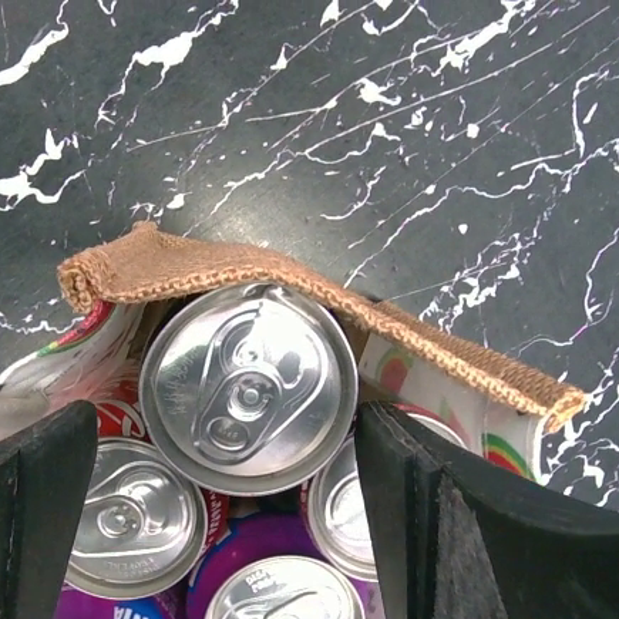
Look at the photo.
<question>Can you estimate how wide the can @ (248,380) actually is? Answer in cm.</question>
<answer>5.5 centimeters or so.</answer>
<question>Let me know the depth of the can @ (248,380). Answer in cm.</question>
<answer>Close to 13.9 centimeters.</answer>
